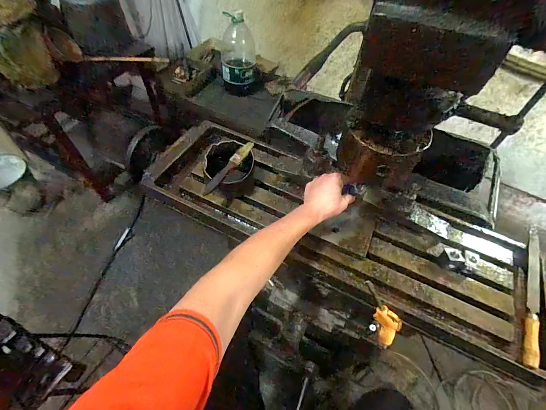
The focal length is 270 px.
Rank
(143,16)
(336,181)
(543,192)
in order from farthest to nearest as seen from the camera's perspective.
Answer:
(143,16) > (543,192) > (336,181)

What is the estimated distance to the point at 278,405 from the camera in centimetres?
56.2

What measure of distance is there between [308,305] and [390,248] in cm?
22.9

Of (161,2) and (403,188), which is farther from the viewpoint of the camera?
(161,2)

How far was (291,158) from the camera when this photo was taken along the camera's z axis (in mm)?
612

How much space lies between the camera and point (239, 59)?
1.401 m

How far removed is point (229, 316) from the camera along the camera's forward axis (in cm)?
30.1

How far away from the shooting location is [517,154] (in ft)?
4.564

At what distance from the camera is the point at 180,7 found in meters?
1.781

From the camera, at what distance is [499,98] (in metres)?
1.280

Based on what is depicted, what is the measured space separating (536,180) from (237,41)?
5.653 ft

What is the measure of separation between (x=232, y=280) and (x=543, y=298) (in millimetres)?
543

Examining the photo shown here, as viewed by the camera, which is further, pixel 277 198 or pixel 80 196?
pixel 277 198

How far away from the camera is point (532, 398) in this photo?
1.183 m

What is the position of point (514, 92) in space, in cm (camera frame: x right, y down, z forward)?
(108.3, -50.5, 122.8)

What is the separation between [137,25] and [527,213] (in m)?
2.642

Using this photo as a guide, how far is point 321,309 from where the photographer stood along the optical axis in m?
0.612

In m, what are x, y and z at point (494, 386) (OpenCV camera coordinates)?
(0.902, 0.736, 1.113)

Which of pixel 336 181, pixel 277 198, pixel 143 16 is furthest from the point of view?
pixel 143 16

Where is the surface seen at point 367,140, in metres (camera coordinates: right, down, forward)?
(0.133, -0.091, 0.386)

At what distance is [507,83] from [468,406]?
1.407 meters

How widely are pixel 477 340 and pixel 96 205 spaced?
59.4cm

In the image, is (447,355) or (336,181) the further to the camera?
(447,355)
